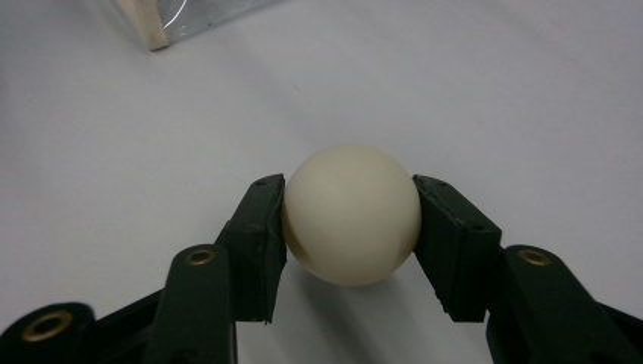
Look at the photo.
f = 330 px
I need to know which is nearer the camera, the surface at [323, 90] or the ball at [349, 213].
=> the ball at [349, 213]
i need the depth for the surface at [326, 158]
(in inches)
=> 3.1 inches
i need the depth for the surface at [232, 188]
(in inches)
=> 5.4 inches
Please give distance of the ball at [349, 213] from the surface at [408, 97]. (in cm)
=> 11.2 centimeters
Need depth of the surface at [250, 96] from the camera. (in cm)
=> 16.1 centimeters
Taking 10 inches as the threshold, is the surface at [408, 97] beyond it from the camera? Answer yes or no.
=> no
